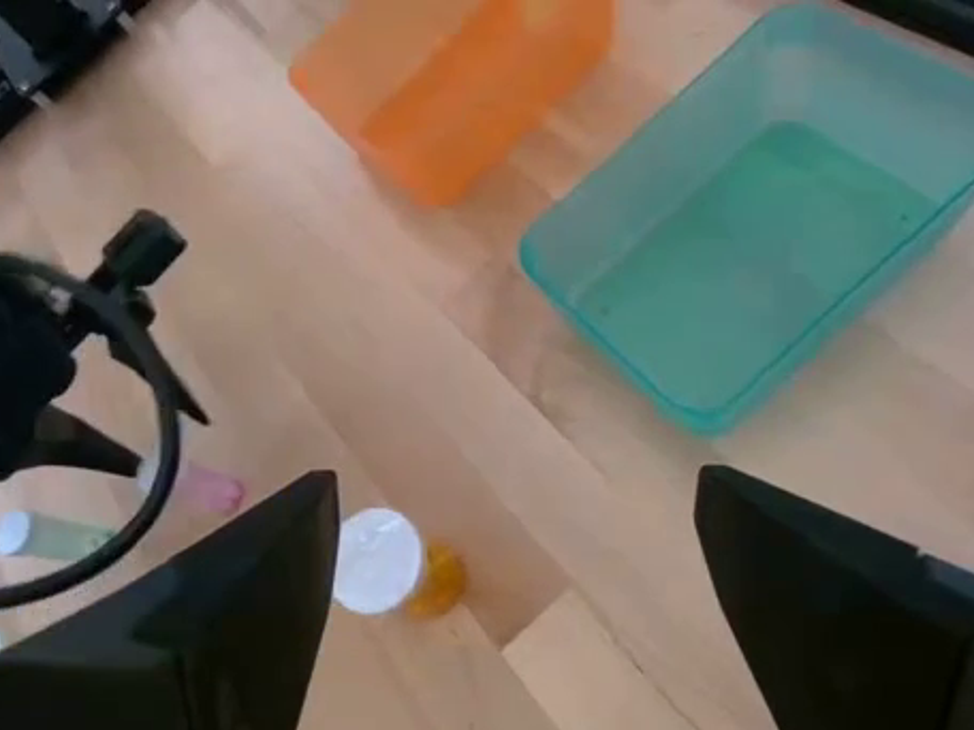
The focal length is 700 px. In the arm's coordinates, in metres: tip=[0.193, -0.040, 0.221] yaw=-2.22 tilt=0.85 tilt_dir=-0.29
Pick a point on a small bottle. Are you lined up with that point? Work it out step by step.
Small bottle: at (402, 573)
Spot straight below the gripper: (679, 625)
Error right in the picture ≈ -0.105 m
Error up in the picture ≈ 0.019 m
Picture right, in the arm's axes = (cos(yaw), sin(yaw)) = (cos(-2.22), sin(-2.22)) = (-0.605, -0.797)
Picture up, in the arm's axes = (-sin(yaw), cos(yaw)) = (0.797, -0.605)
Move = error right × picture right + error up × picture up = -0.105 × (-0.605, -0.797) + 0.019 × (0.797, -0.605) = (0.079, 0.072) m
Goal = tip + move = (0.193, -0.040) + (0.079, 0.072) = (0.272, 0.032) m
Distance to move = √(0.079² + 0.072²) = 0.107 m
Lined up (within 0.02 m)? 0.107 ≥ 0.02, so no
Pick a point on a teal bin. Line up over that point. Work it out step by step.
Teal bin: at (799, 173)
Spot straight below the gripper: (679, 625)
Error right in the picture ≈ 0.090 m
Error up in the picture ≈ 0.225 m
Picture right, in the arm's axes = (cos(yaw), sin(yaw)) = (cos(-2.22), sin(-2.22)) = (-0.605, -0.797)
Picture up, in the arm's axes = (-sin(yaw), cos(yaw)) = (0.797, -0.605)
Move = error right × picture right + error up × picture up = 0.090 × (-0.605, -0.797) + 0.225 × (0.797, -0.605) = (0.125, -0.208) m
Goal = tip + move = (0.193, -0.040) + (0.125, -0.208) = (0.318, -0.248) m
Distance to move = √(0.125² + (-0.208)²) = 0.243 m
Lined up to begin with (within 0.02 m)? 0.243 ≥ 0.02, so no
